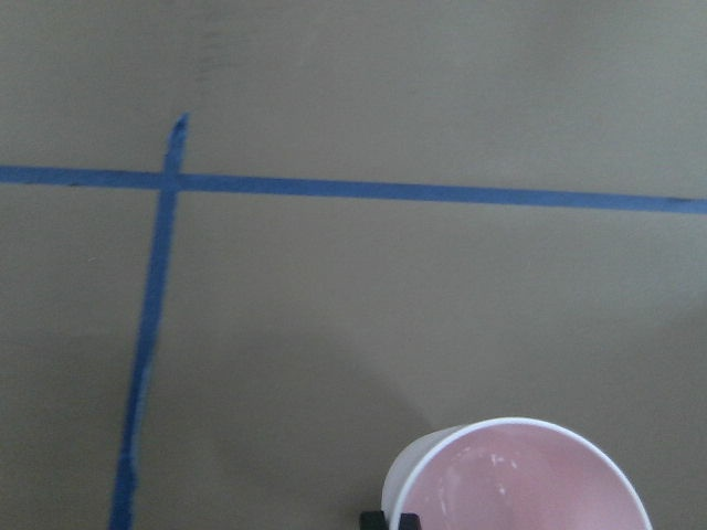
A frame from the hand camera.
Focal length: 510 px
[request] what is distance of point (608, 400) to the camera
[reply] Roughly 26.8 cm.
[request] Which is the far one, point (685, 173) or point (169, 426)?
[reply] The farther one is point (685, 173).
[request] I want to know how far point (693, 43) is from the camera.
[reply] Estimated at 34.8 cm.
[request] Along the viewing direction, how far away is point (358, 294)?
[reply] Approximately 26.9 cm.
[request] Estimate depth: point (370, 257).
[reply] I'd say 27.5 cm.
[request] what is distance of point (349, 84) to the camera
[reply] Maybe 30.4 cm.
